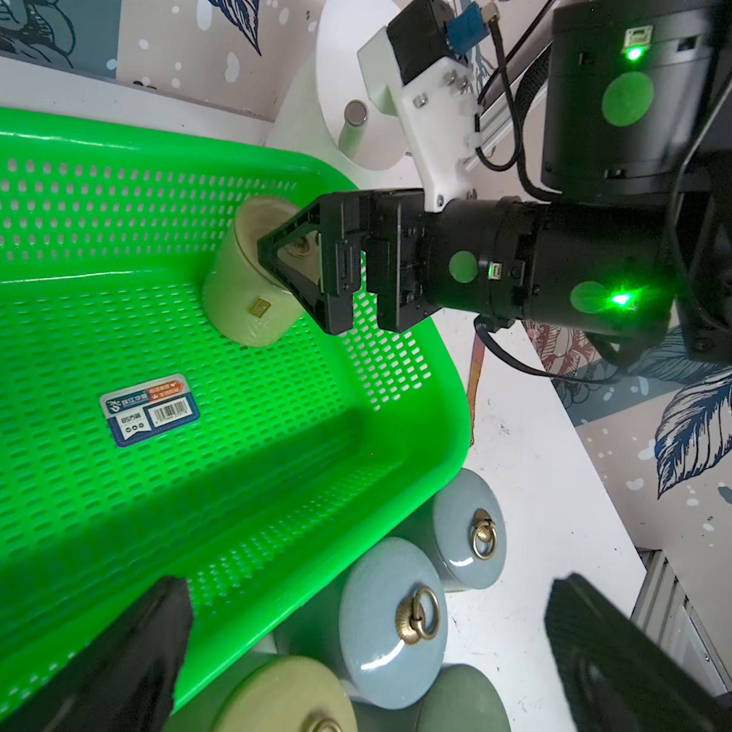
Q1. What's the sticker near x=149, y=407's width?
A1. Roughly 3.5 centimetres.

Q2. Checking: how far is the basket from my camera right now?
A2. Roughly 23.5 centimetres.

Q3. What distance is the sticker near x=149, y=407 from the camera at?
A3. Roughly 27.9 centimetres.

